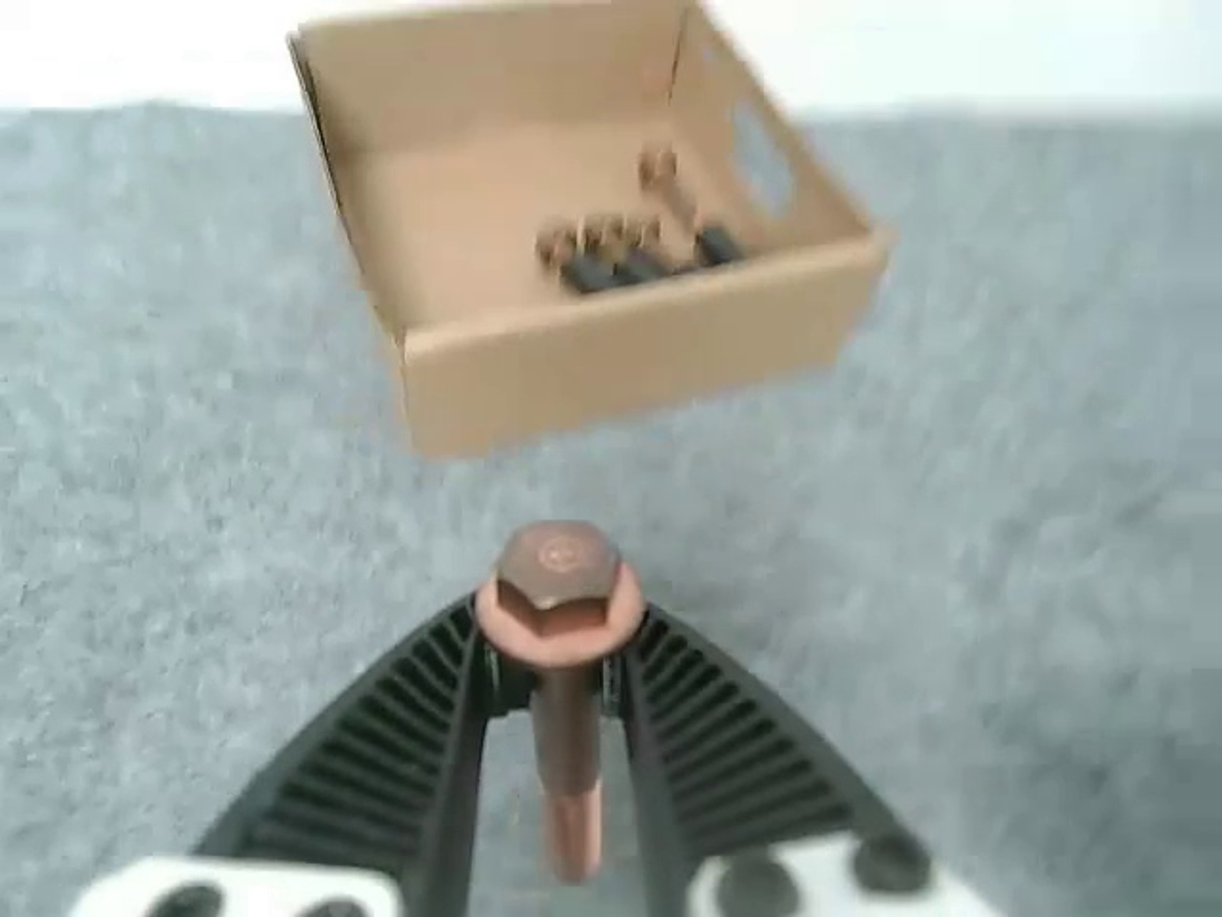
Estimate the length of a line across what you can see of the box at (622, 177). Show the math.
Real span ≈ 19.9 cm
Endpoints: (352, 251), (795, 131)
Span in the image = √((795 - 352)² + (251 - 131)²) = 459 px
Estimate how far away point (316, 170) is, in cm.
40.7
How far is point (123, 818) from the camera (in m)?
0.247
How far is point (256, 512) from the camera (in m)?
0.306
